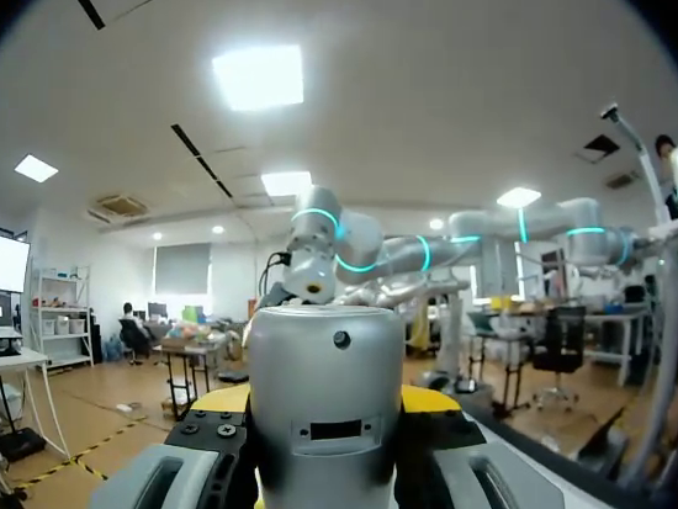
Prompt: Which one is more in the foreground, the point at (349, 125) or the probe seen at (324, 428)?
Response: probe seen at (324, 428)

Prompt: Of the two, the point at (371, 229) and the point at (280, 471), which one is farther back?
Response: point at (371, 229)

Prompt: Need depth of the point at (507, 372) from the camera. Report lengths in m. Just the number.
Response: 1.68

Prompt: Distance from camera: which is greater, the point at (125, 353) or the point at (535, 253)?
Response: point at (535, 253)

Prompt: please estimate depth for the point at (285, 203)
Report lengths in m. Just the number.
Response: 3.93

